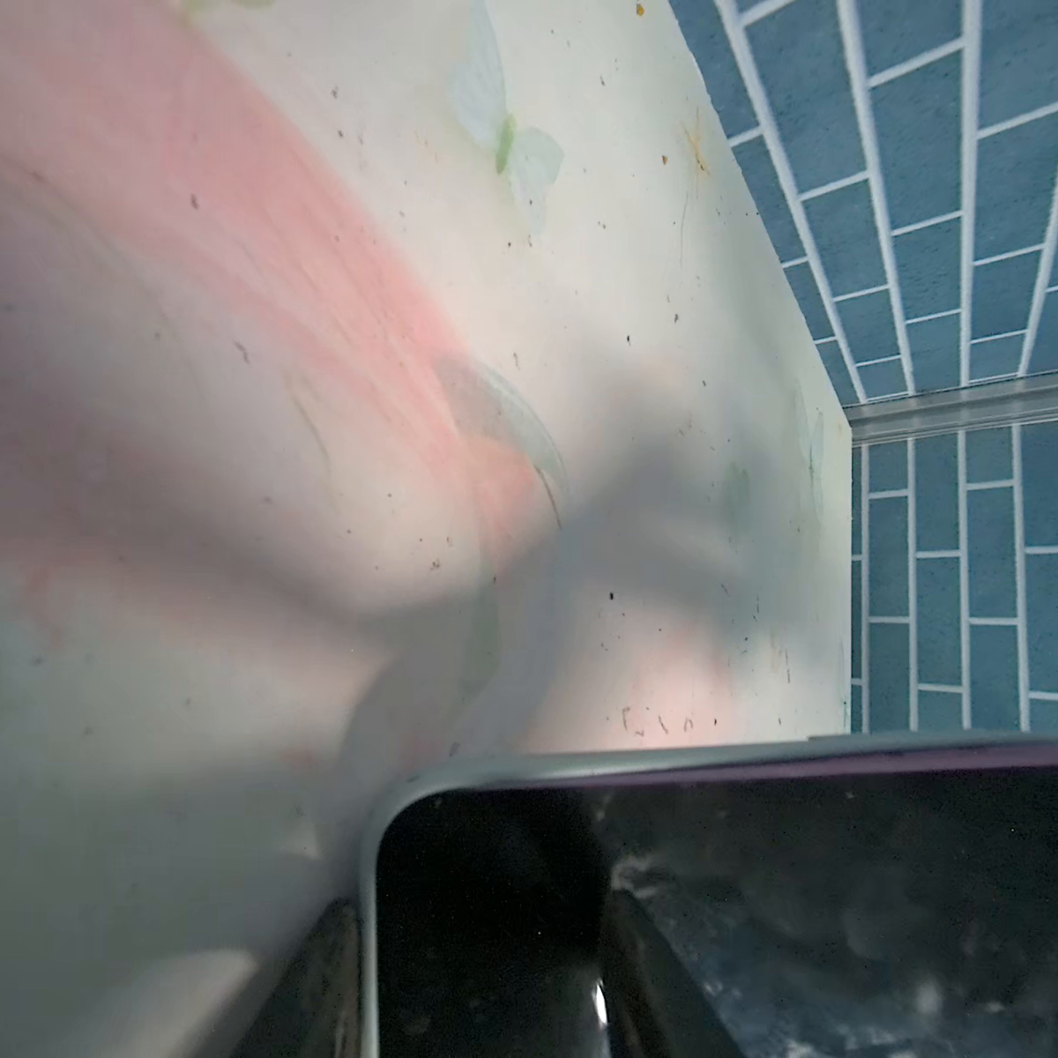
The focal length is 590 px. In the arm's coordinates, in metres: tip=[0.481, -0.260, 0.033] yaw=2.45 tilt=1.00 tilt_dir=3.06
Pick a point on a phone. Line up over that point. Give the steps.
Phone: pixel (750, 915)
Where the gripper would land: (470, 922)
Offset right in the picture ≈ 0.026 m
Offset up in the picture ≈ 0.001 m
Picture right, in the arm's axes = (cos(yaw), sin(yaw)) = (cos(2.45), sin(2.45)) = (-0.770, 0.638)
Picture up, in the arm's axes = (-sin(yaw), cos(yaw)) = (-0.638, -0.770)
Move = offset right · picture right + offset up · picture up = 0.026 · (-0.770, 0.638) + 0.001 · (-0.638, -0.770) = (-0.021, 0.016) m
Target = tip + move = (0.481, -0.260) + (-0.021, 0.016) = (0.460, -0.244) m
Distance to move = √((-0.021)² + 0.016²) = 0.026 m
Lined up before moving (within 0.02 m)? 0.026 ≥ 0.02, so no
